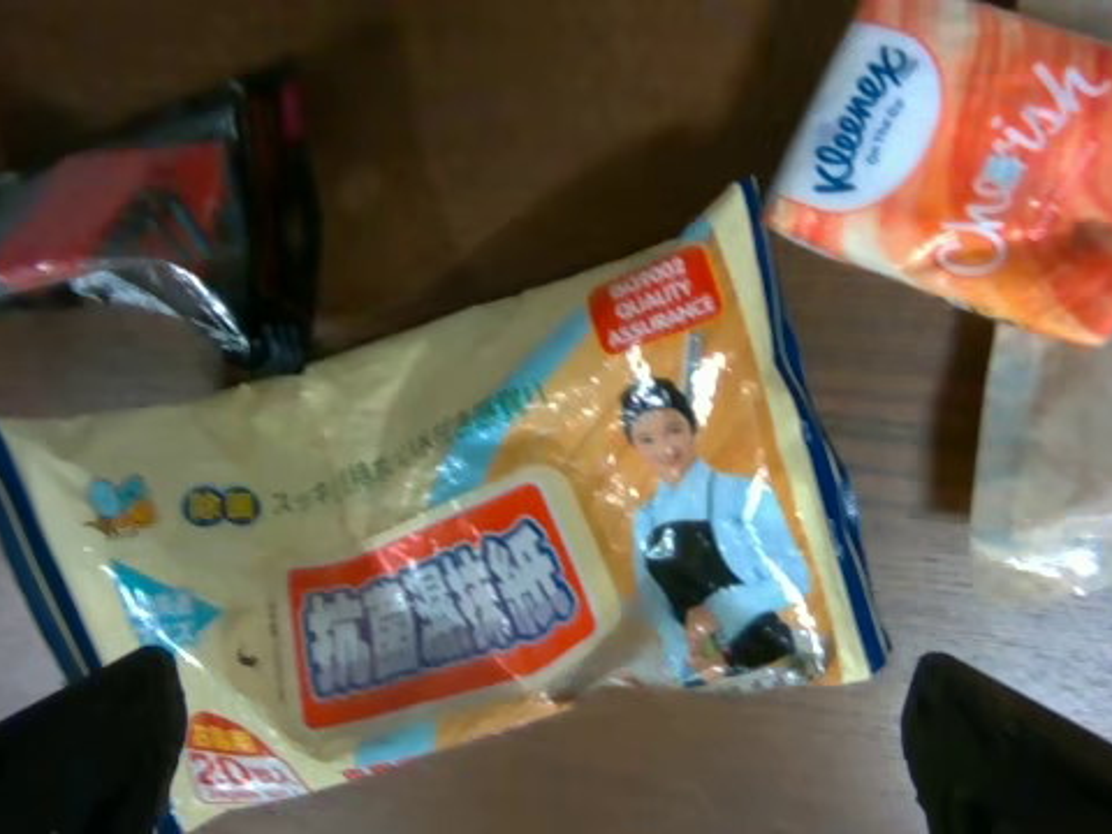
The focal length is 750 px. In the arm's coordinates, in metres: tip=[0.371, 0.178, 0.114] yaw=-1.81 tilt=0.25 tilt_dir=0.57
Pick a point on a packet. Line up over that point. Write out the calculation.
Packet: pixel (1013, 154)
Where the gripper would land: (610, 469)
Error right in the picture ≈ 0.078 m
Error up in the picture ≈ 0.070 m
Picture right, in the arm's axes = (cos(yaw), sin(yaw)) = (cos(-1.81), sin(-1.81)) = (-0.237, -0.972)
Picture up, in the arm's axes = (-sin(yaw), cos(yaw)) = (0.972, -0.237)
Move = error right × picture right + error up × picture up = 0.078 × (-0.237, -0.972) + 0.070 × (0.972, -0.237) = (0.050, -0.092) m
Goal = tip + move = (0.371, 0.178) + (0.050, -0.092) = (0.421, 0.086) m
Length of the move = √(0.050² + (-0.092)²) = 0.105 m
Lined up before the move (within 0.02 m)? 0.105 ≥ 0.02, so no
